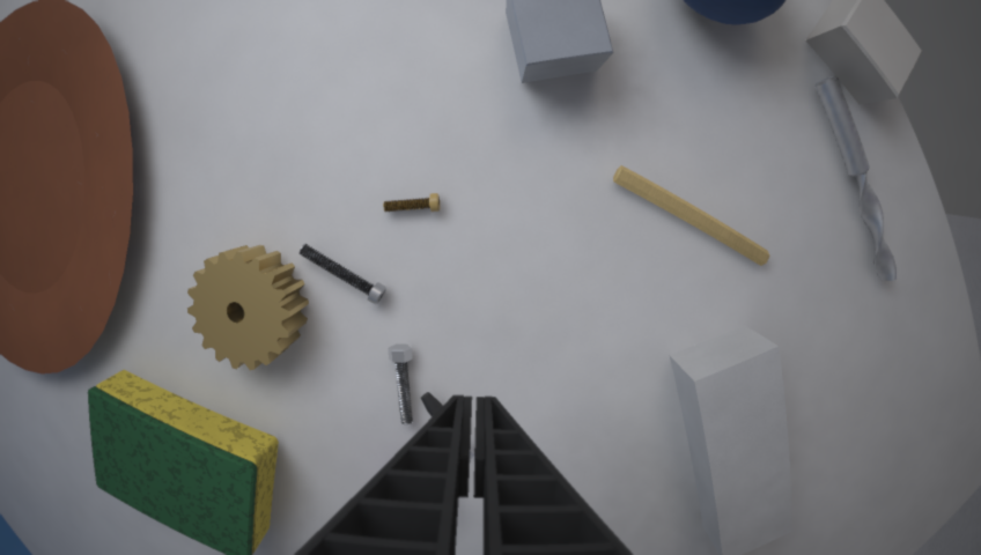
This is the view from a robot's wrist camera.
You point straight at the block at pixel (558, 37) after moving 3.0 centimetres right and 11.4 centimetres up.
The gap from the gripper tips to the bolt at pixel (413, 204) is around 10.3 centimetres.
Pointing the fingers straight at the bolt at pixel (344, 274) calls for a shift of 5.7 centimetres left and 2.3 centimetres up.
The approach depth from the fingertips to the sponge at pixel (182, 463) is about 6.2 centimetres.
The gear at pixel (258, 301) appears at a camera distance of 19.2 centimetres.
